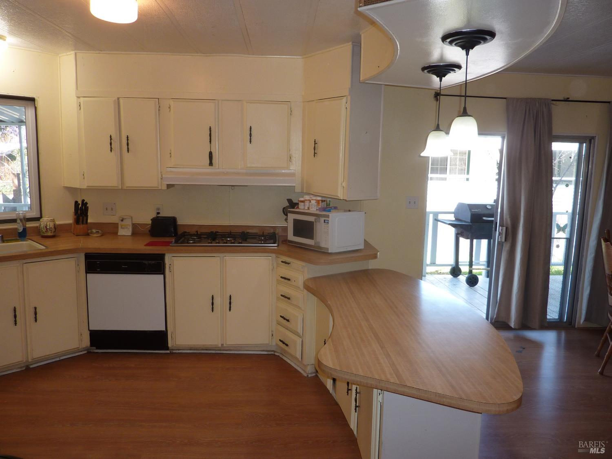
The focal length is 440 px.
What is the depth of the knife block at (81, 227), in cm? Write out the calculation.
Endpoints: (76, 218), (76, 235)
Real size ≈ 16.5 cm
Apparent size = 235 − 218 = 17 px
Depth = focal length × real size / apparent size = 440 × 16.5 / 17 = 427.1 cm
